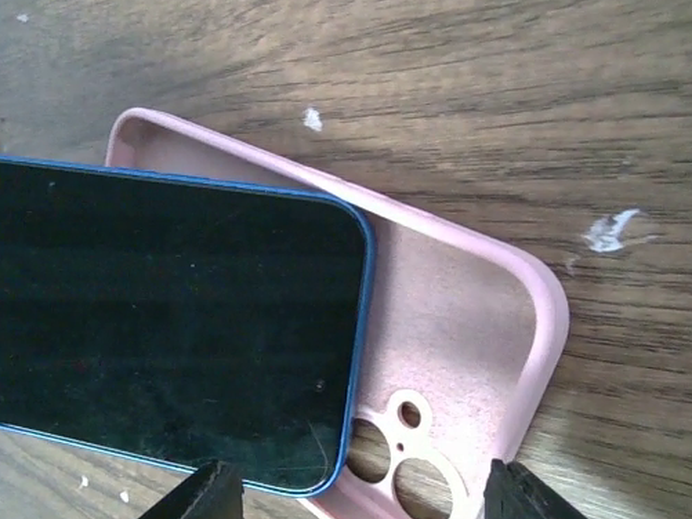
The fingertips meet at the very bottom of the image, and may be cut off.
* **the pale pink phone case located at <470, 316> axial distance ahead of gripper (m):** 0.030
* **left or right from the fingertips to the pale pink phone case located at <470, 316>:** right
